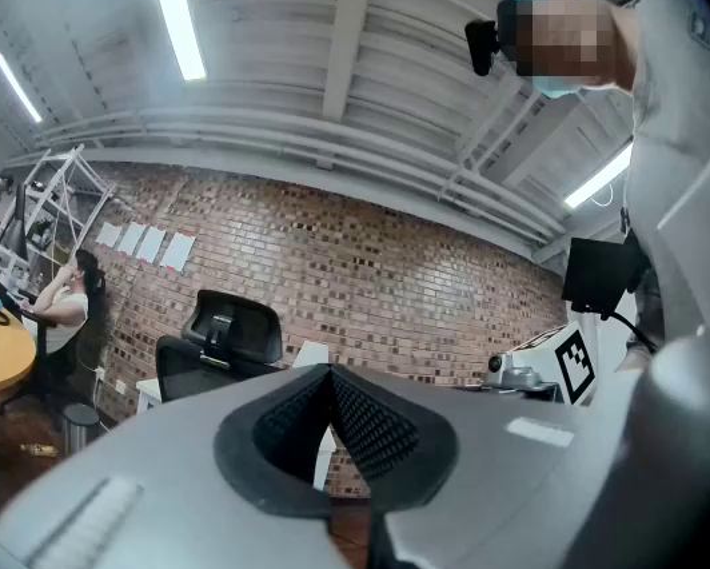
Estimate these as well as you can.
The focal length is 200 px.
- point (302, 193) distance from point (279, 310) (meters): 1.01
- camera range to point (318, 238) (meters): 1.47
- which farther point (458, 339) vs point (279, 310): point (458, 339)
